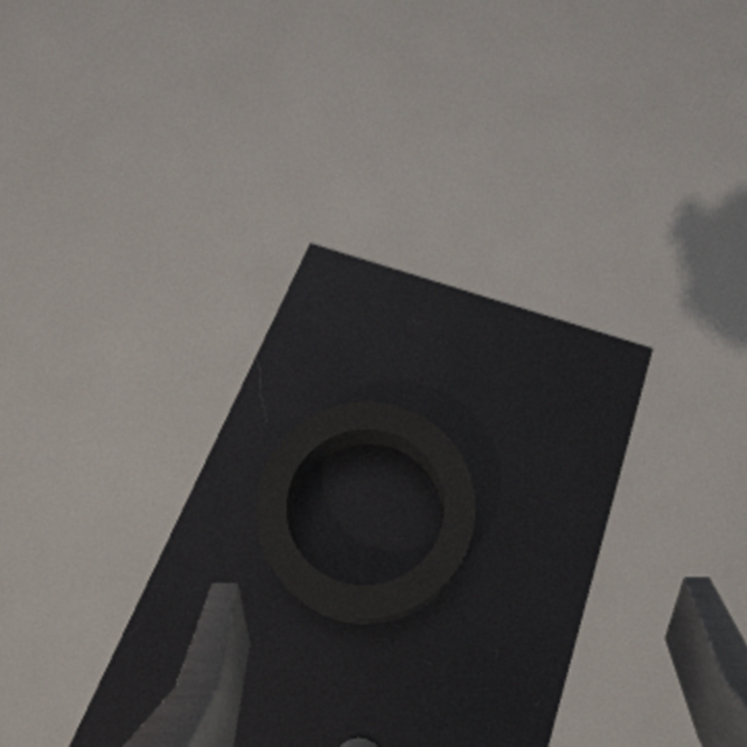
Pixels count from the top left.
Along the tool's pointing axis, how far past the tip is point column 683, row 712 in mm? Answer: 115 mm
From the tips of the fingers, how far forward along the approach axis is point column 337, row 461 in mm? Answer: 221 mm
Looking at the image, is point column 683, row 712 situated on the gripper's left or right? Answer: right
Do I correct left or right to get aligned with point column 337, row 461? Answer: left
